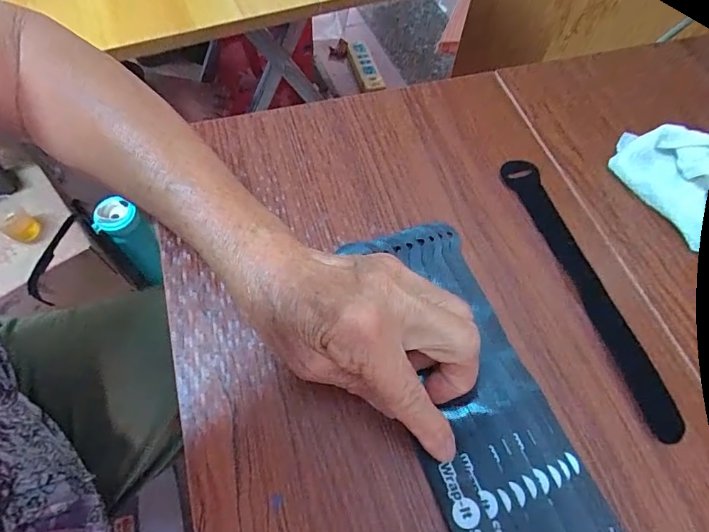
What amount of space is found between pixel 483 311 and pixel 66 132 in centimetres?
26.1

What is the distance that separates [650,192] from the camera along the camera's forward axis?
30.7 centimetres

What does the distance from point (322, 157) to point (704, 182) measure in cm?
27.7

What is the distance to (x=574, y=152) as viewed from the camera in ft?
1.073

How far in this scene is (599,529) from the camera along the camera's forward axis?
20.8cm

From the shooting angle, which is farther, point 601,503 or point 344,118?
point 344,118

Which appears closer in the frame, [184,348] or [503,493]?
[503,493]

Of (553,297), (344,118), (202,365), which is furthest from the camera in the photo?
(344,118)

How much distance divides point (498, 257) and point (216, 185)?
0.592 ft

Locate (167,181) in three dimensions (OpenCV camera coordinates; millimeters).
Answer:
(-98, -44, 222)

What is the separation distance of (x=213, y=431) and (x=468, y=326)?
143 mm

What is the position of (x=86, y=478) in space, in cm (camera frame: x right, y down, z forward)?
(-18.2, 14.4, 28.9)

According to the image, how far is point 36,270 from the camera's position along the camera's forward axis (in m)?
0.590

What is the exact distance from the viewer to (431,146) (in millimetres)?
327

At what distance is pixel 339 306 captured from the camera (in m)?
0.185

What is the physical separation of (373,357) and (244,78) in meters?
1.006

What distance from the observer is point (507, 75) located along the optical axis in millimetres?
359

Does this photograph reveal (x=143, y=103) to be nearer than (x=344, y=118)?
Yes

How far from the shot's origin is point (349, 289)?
190 mm

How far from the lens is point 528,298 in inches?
10.47

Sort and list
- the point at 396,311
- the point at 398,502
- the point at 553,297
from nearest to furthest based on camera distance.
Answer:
the point at 396,311
the point at 398,502
the point at 553,297

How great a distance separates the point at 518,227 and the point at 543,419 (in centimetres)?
12.6

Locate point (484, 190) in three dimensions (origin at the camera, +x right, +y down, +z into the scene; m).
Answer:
(0.094, -0.055, 0.307)
